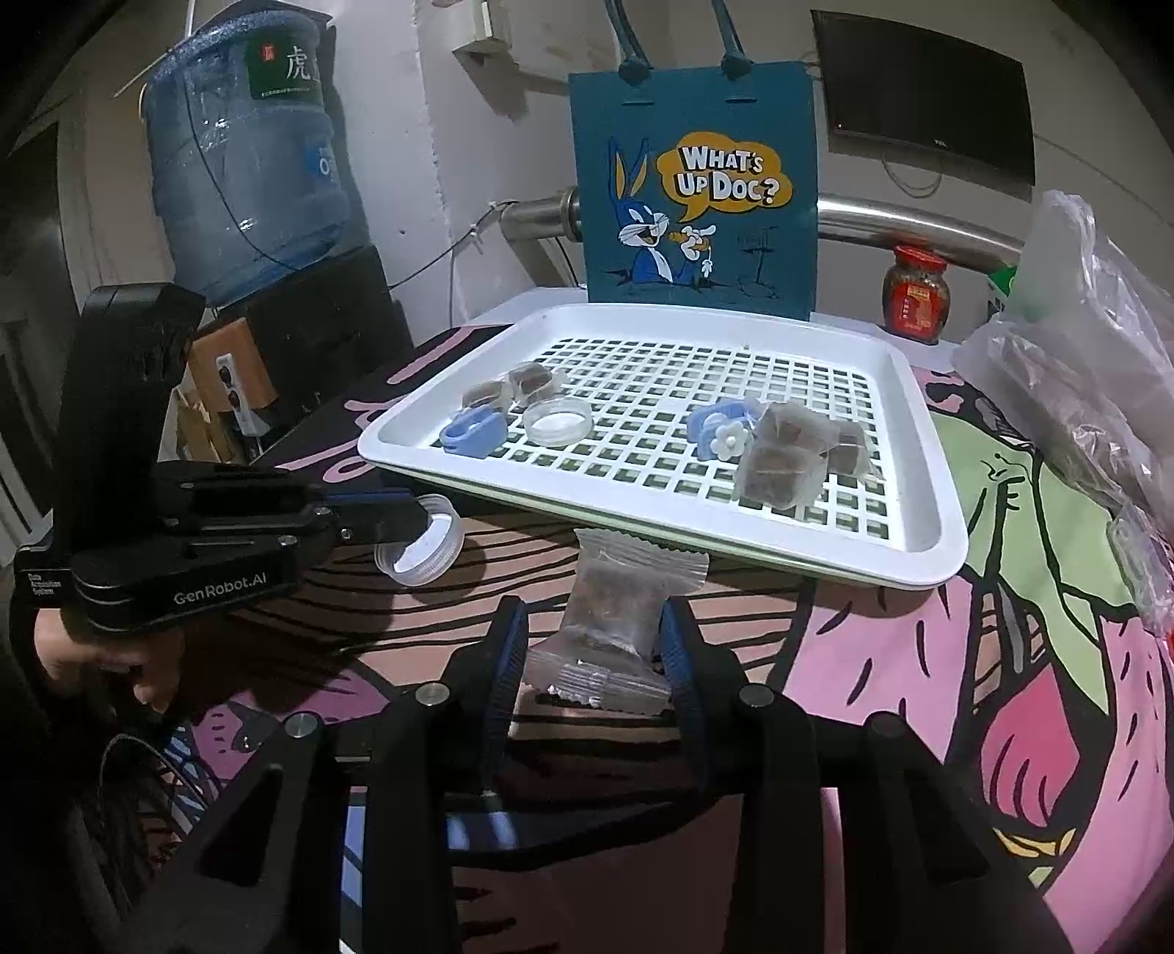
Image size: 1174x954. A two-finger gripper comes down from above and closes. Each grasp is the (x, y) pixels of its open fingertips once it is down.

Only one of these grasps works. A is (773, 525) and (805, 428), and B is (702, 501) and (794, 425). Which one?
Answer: A

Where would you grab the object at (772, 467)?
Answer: [[679, 430], [827, 505]]

